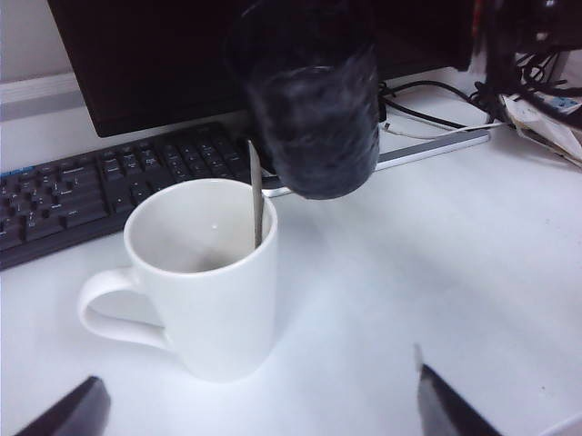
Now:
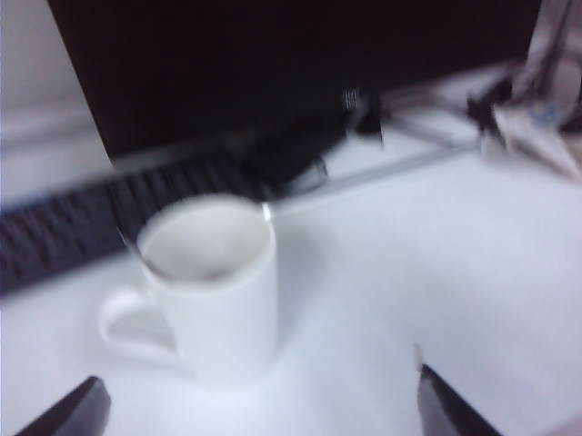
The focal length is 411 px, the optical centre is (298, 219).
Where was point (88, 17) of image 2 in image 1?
out of view
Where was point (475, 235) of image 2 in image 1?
[483, 225]
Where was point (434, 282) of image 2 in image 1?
[440, 273]
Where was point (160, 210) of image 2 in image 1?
[150, 186]
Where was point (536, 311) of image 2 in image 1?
[548, 307]
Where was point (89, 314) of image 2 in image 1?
[70, 296]
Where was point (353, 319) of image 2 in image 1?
[354, 309]
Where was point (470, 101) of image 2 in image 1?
[478, 85]
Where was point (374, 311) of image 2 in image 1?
[376, 301]
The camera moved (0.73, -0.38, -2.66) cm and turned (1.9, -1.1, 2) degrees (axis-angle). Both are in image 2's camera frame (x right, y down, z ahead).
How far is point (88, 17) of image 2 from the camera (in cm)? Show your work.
Match in image 1: out of view, so can't triangulate
Depth ≈ 33.8 cm
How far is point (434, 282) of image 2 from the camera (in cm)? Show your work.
Match in image 1: (440, 273)
Lens distortion: small
Without the rotation = (440, 273) rotated by (-1.9, 1.1, -2) degrees = (452, 282)
Disparity in x = 452 − 434 = 18 px
Pixels from centre = 452 − 298 = 154 px
Depth = (focal length × move right − pixels from centre × move ahead) ÷ disparity = (411 × 0.73 − 154 × (-2.66)) ÷ 18 = (300.03 − (-409.64)) ÷ 18 = 709.67 ÷ 18 = 39.4 cm
